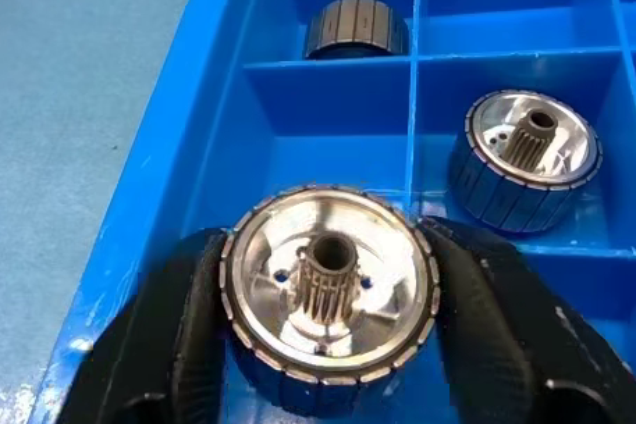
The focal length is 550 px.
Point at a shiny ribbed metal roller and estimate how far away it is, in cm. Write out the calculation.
Position in the image: (526, 155)
Opposite edges: (462, 132), (580, 191)
Size in the image = √((580 − 462)² + (191 − 132)²) = 132 px
True size ≈ 3.2 cm
Distance = focal length × true size ÷ size in the image = 550 × 3.2 ÷ 132 = 13.3 cm
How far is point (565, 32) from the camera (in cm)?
18.8
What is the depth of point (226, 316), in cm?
9.0
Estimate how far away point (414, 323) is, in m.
0.086
